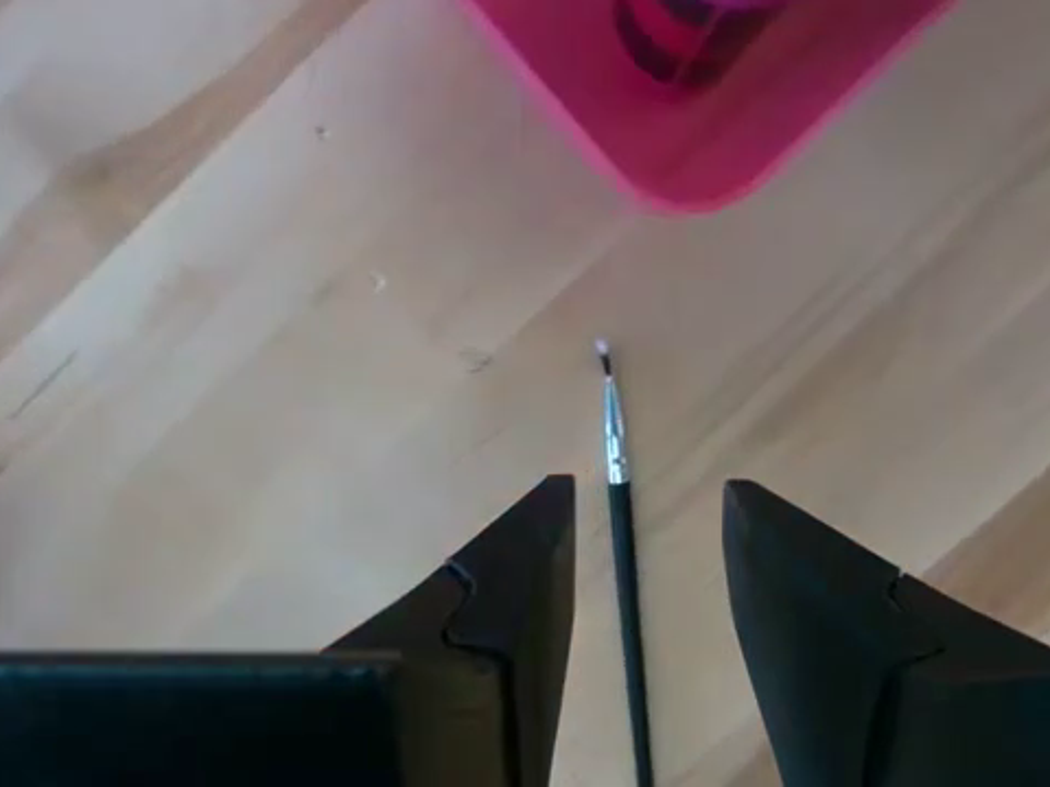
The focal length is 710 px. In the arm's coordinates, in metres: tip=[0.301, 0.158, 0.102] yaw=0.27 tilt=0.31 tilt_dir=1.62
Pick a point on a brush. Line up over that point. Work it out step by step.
Brush: pixel (620, 525)
Where the gripper would land: (600, 452)
Error right in the picture ≈ 0.005 m
Error up in the picture ≈ -0.022 m
Picture right, in the arm's axes = (cos(yaw), sin(yaw)) = (cos(0.27), sin(0.27)) = (0.964, 0.267)
Picture up, in the arm's axes = (-sin(yaw), cos(yaw)) = (-0.267, 0.964)
Move = error right · picture right + error up · picture up = 0.005 · (0.964, 0.267) + (-0.022) · (-0.267, 0.964) = (0.011, -0.020) m
Goal = tip + move = (0.301, 0.158) + (0.011, -0.020) = (0.312, 0.138) m
Length of the move = √(0.011² + (-0.020)²) = 0.023 m
Lined up to begin with (within 0.02 m)? 0.023 ≥ 0.02, so no
